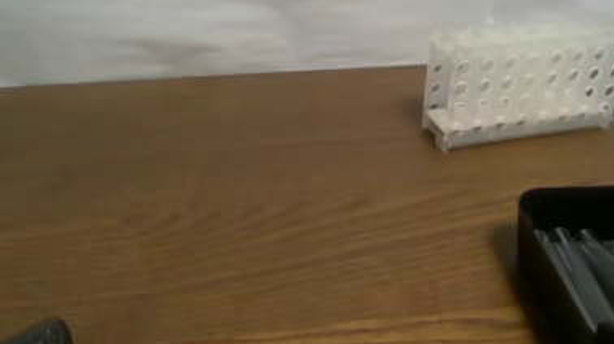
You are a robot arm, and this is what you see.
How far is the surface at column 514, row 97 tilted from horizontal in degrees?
Approximately 89 degrees.
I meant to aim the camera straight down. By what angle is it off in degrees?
Approximately 56 degrees.
